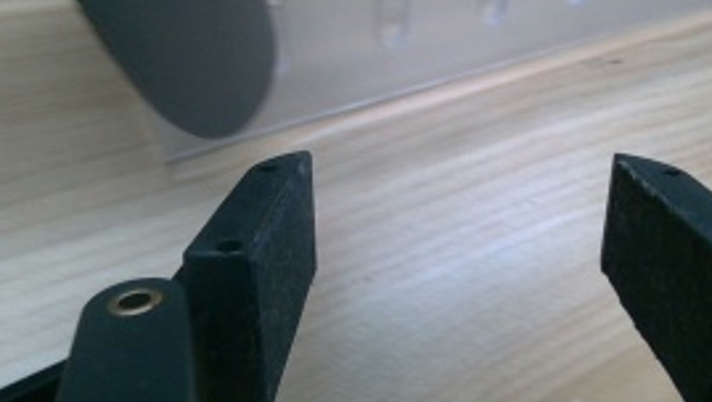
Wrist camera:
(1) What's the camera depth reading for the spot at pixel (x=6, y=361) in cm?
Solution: Maybe 14 cm.
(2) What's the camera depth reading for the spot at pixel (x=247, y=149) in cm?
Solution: Maybe 18 cm.
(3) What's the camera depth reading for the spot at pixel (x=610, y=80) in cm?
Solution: Maybe 22 cm.
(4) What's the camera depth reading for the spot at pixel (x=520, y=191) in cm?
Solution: Maybe 18 cm.
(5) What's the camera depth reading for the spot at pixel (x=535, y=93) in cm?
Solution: Maybe 21 cm.
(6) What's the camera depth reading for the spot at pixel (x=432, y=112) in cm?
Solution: Maybe 20 cm.
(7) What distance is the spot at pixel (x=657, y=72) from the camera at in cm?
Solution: Depth: 22 cm.
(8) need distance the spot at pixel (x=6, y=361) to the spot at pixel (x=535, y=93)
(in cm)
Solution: Just about 18 cm.
